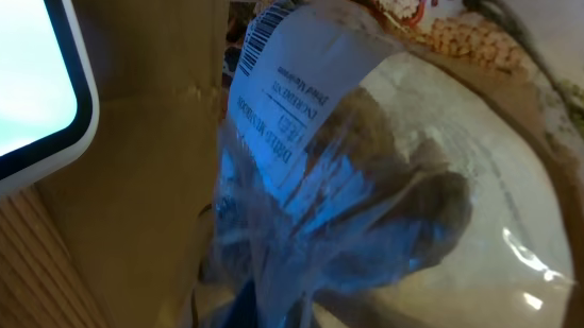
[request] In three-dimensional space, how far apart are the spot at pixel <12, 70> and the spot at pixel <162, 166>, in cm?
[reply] Around 13.3 cm, point to point.
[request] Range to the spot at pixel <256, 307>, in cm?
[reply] Approximately 7.3 cm.
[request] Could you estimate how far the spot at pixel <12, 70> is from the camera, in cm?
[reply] Depth: 10.3 cm.
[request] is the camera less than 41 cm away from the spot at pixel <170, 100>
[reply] Yep
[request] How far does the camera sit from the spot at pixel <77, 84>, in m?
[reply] 0.120 m, roughly.
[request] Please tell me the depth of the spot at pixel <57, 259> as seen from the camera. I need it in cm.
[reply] 22.6 cm, roughly.
